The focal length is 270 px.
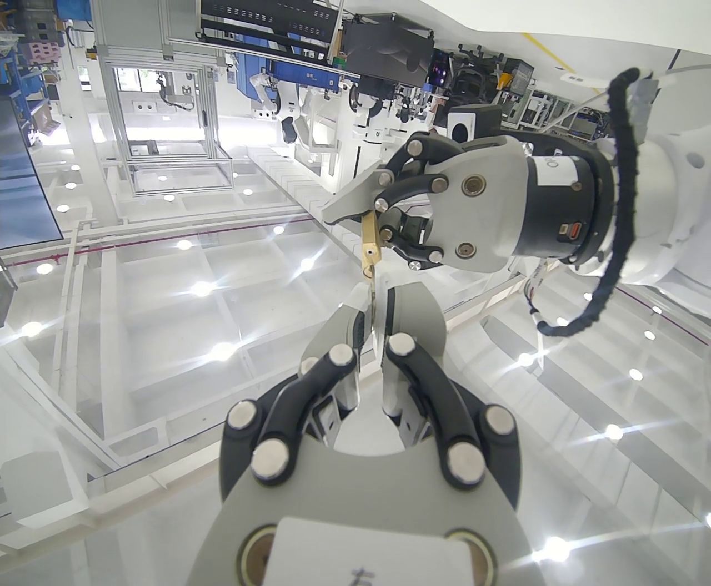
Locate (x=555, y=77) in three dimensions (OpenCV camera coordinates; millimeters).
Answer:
(2885, -2907, 3625)

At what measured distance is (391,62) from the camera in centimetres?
312.7

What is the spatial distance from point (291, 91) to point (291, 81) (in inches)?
33.84

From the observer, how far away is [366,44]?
3.191m

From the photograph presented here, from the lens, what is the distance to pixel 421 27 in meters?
3.113

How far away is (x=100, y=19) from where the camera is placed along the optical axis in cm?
178.5

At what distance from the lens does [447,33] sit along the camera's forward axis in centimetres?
310.4

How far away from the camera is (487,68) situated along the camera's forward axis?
353.3cm

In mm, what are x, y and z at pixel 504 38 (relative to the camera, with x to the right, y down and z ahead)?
(1648, -2661, 2780)

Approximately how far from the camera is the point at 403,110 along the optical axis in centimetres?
392.0

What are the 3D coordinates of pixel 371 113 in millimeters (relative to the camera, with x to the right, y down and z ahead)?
(204, -2239, 3579)

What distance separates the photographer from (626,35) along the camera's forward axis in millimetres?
321

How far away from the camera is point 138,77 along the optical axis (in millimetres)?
2484

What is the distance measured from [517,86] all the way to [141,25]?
14.563 ft

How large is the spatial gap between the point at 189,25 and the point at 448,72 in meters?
3.663

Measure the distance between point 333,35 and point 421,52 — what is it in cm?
163.5
